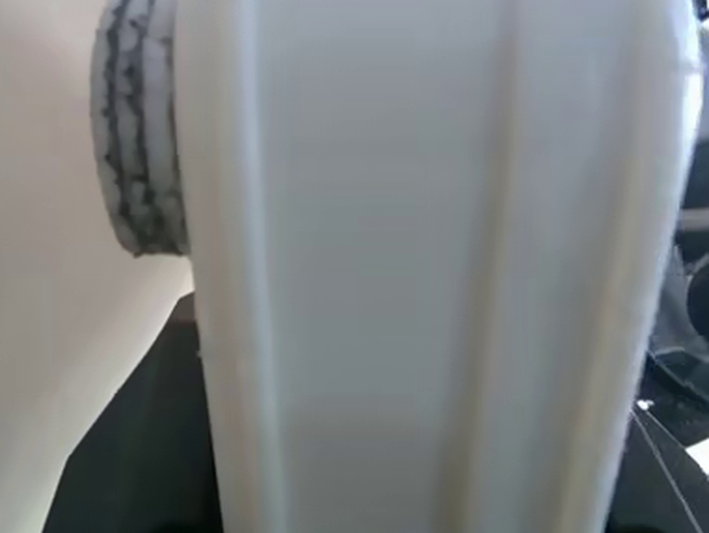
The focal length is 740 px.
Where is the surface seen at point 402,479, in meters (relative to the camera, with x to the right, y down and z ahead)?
(0.004, 0.016, 0.057)

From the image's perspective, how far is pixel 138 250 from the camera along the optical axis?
2.49 inches

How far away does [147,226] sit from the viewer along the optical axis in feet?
0.203

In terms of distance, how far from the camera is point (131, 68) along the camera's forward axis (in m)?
0.059

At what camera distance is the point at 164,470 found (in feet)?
0.198

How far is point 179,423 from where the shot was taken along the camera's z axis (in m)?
0.065

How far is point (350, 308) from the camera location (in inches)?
2.18

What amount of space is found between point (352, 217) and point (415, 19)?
0.015 meters

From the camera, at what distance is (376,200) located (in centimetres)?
5.4

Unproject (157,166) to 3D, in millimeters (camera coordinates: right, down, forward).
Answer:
(-16, -8, 60)

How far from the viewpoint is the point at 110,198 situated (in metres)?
0.061

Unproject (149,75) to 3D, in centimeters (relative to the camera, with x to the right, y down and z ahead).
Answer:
(-1.7, -1.6, 5.8)

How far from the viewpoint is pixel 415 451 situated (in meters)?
0.057
